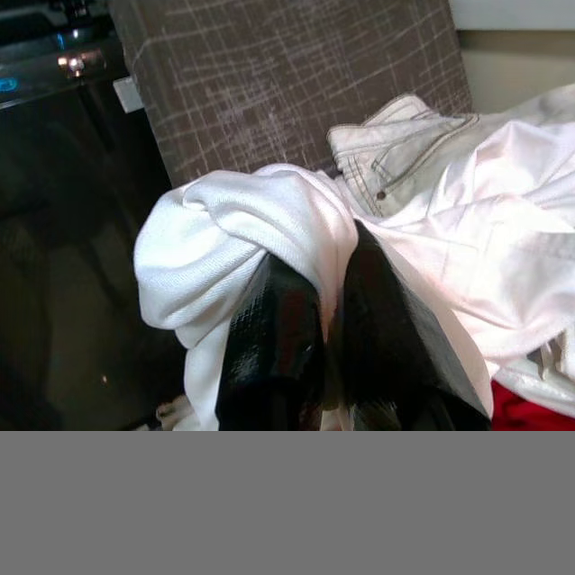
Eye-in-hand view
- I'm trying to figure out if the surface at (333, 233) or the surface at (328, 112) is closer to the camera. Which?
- the surface at (333, 233)
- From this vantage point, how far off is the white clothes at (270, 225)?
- about 0.077m
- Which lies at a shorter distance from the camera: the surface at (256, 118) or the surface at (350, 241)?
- the surface at (350, 241)
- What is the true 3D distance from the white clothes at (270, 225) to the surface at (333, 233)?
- about 0.013m
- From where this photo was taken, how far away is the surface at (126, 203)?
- about 0.640m
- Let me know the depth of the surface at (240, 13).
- about 0.357m
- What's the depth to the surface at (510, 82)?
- about 0.396m
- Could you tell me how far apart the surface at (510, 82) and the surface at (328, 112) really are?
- about 0.202m
